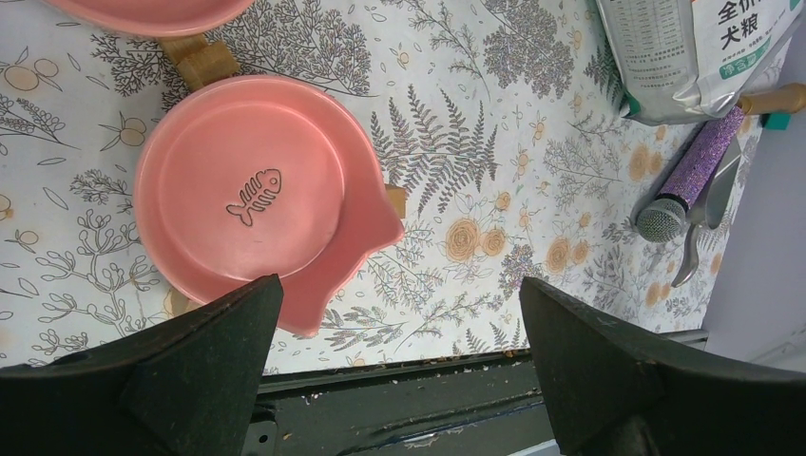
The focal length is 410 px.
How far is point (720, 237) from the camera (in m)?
0.707
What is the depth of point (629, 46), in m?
0.379
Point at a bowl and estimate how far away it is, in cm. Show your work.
Position in the image: (247, 195)
Endpoints: (180, 291), (344, 107)
Span in pixels = sqrt((344 - 180)^2 + (291 - 107)^2) = 246 px
Real span: about 12.6 cm
Distance = focal length * real span / span in pixels = 410 * 12.6 / 246 = 21.0 cm
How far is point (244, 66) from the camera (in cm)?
24.0
